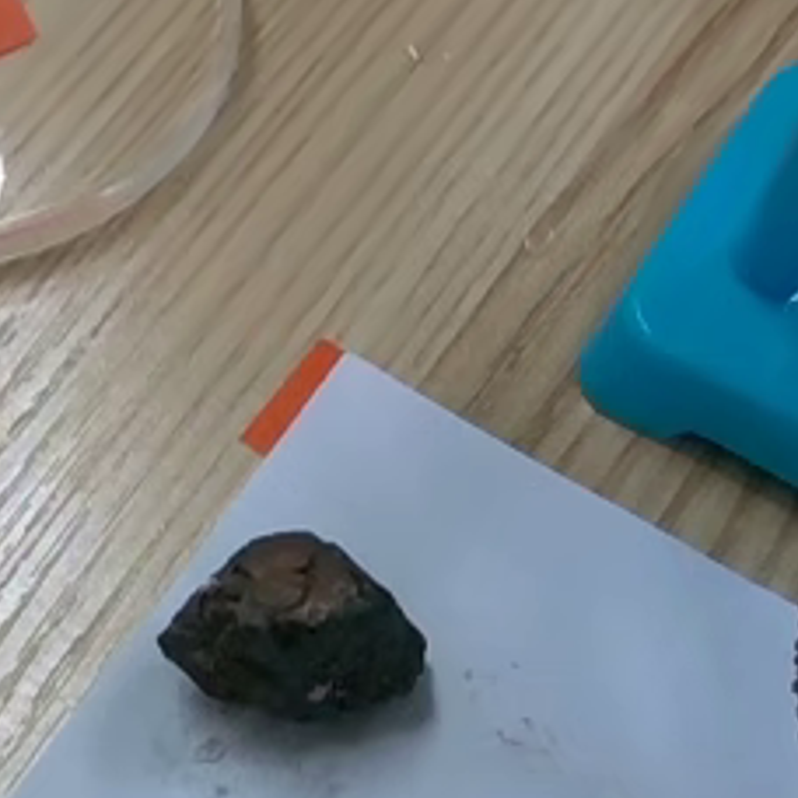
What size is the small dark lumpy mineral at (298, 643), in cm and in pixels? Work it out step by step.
Actual span ~ 2.3 cm
Edge pixels: (220, 571), (367, 706)
Span in the image = sqrt((367 - 220)**2 + (706 - 571)**2) = 200 px
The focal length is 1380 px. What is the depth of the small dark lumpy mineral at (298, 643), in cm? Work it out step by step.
Depth = focal length * actual span / span in the image = 1380 * 2.3 / 200 = 15.9 cm
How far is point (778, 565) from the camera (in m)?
0.169
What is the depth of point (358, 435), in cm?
17.9
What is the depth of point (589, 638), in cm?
16.6
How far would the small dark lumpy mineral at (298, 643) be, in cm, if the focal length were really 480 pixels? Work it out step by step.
Depth = focal length * actual span / span in the image = 480 * 2.3 / 200 = 5.5 cm
